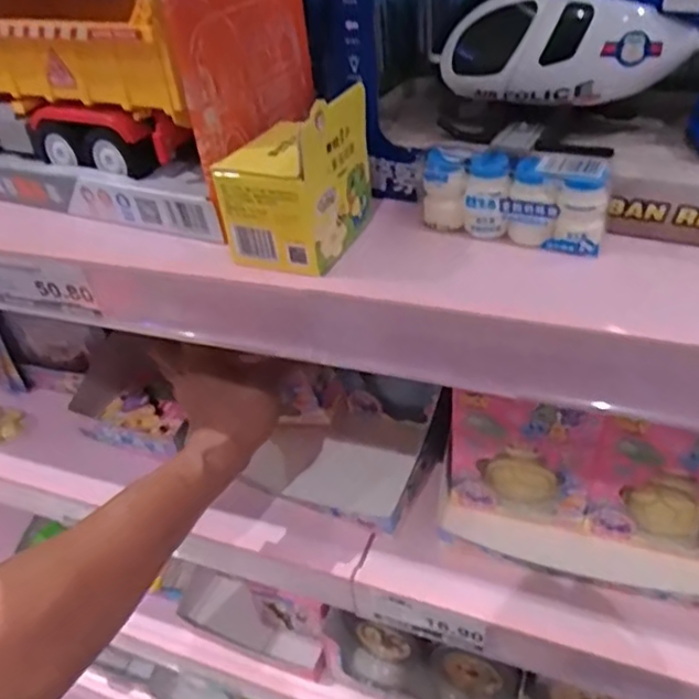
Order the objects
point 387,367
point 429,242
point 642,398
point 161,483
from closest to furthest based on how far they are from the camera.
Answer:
1. point 642,398
2. point 387,367
3. point 429,242
4. point 161,483

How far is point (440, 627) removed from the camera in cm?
52.4

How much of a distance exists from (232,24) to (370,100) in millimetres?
91

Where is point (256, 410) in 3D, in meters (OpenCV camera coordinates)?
(-0.071, 0.047, 0.506)

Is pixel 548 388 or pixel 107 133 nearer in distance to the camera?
pixel 548 388

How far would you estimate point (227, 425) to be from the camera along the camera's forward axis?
50.2 centimetres

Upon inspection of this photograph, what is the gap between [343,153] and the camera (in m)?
0.371

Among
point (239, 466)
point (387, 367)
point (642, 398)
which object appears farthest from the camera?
point (239, 466)

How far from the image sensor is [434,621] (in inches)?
20.55

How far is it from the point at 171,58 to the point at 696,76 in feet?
1.040

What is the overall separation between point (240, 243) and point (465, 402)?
8.48 inches

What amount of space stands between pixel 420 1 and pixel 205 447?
35.4cm

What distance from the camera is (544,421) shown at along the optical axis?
48.8cm

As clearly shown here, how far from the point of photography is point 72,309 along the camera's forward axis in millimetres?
446

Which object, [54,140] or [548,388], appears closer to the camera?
[548,388]

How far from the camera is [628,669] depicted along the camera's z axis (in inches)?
18.61

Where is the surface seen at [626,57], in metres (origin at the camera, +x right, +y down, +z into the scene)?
(0.149, -0.157, 0.358)

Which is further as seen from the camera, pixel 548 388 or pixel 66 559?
pixel 66 559

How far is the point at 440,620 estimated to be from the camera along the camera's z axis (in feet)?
1.699

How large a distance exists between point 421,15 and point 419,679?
646 millimetres

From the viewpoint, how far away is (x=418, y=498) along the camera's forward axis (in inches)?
22.40

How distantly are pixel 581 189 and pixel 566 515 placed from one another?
29.5 cm

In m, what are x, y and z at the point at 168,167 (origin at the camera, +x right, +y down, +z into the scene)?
(-0.120, -0.120, 0.439)
